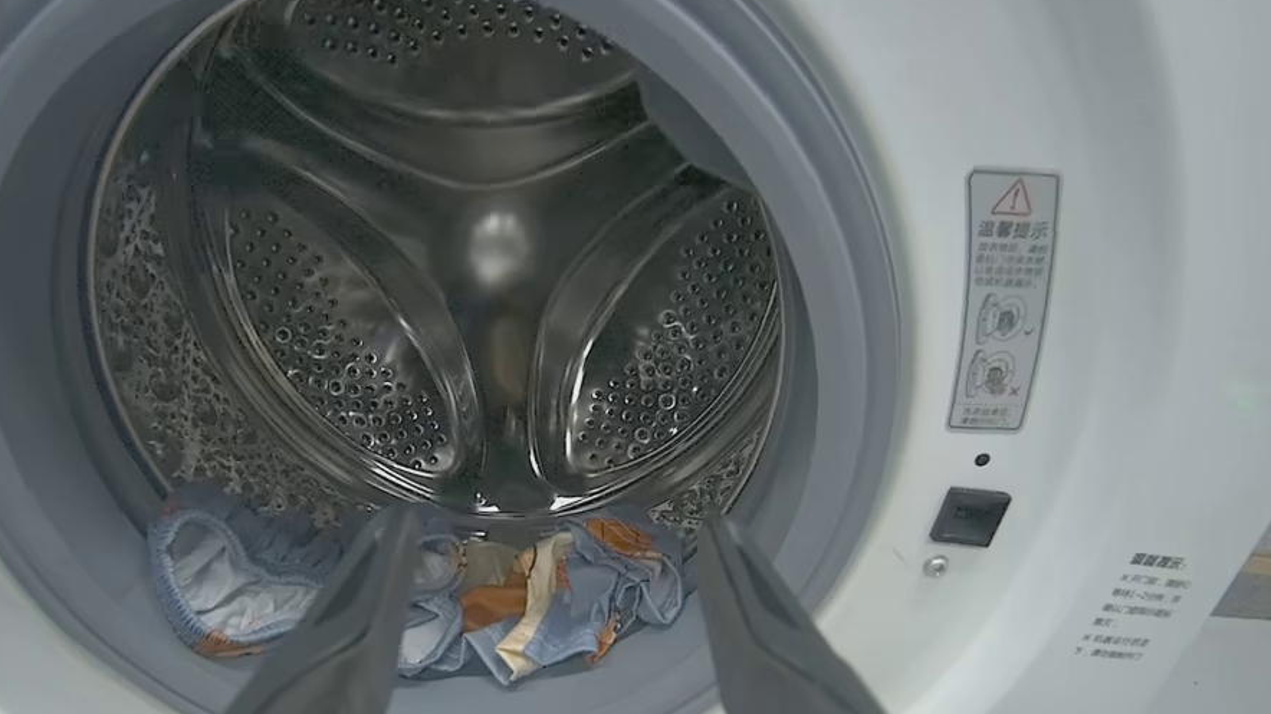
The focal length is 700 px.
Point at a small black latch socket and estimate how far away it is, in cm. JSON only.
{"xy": [968, 517], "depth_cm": 25.5}
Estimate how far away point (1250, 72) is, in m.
0.17
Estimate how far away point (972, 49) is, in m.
0.18
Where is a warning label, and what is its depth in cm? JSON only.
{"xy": [1007, 194], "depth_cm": 20.2}
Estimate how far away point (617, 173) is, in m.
0.51
